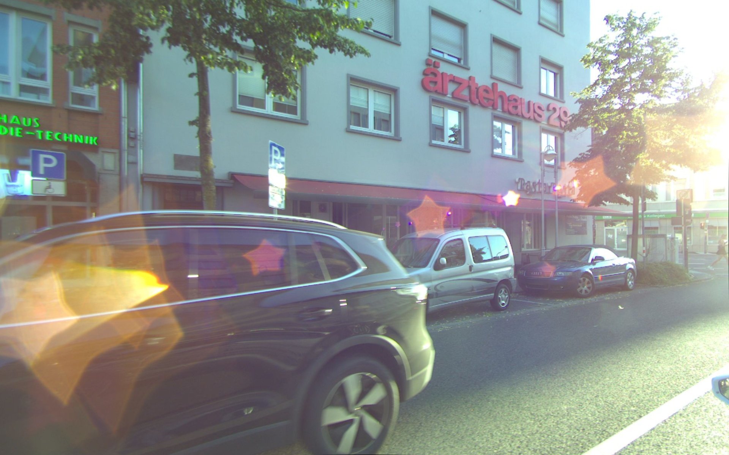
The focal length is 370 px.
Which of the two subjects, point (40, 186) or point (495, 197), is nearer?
point (40, 186)

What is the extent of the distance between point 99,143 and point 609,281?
13203 mm

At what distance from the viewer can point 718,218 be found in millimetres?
35186

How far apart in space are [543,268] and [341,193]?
5736 mm

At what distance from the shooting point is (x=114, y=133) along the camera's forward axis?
800 centimetres

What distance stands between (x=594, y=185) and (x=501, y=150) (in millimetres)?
3767

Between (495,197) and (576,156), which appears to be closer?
(495,197)

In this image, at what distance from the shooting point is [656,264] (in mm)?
12975

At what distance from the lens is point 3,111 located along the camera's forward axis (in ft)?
23.1

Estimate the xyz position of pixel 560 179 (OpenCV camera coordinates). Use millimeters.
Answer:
(9231, -2339, 17892)

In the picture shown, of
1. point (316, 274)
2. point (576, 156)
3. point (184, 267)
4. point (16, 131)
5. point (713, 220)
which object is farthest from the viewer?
point (713, 220)

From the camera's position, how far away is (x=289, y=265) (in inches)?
151

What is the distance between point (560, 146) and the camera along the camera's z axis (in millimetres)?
17929

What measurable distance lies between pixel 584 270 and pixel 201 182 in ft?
31.8

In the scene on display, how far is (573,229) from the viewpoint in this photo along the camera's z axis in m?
18.2

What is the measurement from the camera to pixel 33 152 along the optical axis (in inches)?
225

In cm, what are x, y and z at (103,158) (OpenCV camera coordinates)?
(-556, -145, 788)

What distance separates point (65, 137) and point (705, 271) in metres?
21.7

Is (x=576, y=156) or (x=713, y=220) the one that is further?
(x=713, y=220)

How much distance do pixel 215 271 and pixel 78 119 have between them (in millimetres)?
7018

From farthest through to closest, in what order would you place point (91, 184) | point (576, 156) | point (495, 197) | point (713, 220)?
point (713, 220) → point (576, 156) → point (495, 197) → point (91, 184)

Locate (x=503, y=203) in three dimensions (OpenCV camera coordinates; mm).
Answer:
(4553, -879, 12468)

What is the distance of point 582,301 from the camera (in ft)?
28.5
